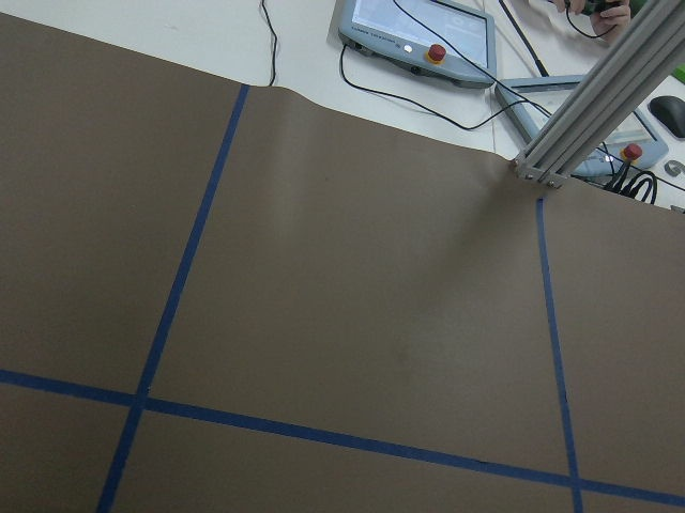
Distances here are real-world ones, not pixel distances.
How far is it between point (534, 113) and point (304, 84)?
404 mm

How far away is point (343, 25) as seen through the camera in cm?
85.5

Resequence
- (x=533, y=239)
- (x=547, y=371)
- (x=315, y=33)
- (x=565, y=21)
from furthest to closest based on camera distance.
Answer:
(x=565, y=21), (x=315, y=33), (x=533, y=239), (x=547, y=371)

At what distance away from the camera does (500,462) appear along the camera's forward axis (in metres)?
0.46

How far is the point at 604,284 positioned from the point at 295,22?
0.66 meters

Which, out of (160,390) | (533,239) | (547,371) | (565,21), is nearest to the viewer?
(160,390)

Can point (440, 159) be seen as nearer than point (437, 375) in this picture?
No

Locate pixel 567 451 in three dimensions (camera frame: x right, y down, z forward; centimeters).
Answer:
(21.7, 18.6, 48.0)

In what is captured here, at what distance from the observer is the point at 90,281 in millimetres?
442

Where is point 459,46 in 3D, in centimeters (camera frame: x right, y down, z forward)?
(21.5, -39.4, 91.9)

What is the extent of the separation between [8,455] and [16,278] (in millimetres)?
148

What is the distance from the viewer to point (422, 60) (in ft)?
2.82

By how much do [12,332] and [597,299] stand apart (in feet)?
1.97

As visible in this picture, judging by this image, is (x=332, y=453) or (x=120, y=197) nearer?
(x=332, y=453)

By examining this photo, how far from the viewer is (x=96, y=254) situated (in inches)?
17.96

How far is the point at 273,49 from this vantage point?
2.701 feet

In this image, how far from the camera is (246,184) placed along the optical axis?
0.54 metres

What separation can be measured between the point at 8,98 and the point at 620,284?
725 millimetres

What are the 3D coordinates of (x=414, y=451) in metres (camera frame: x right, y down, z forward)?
(0.064, 0.171, 0.442)

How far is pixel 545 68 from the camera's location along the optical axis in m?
0.98

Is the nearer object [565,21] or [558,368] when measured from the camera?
[558,368]

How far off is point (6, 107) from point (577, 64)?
1.03 meters

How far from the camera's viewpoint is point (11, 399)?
380 millimetres
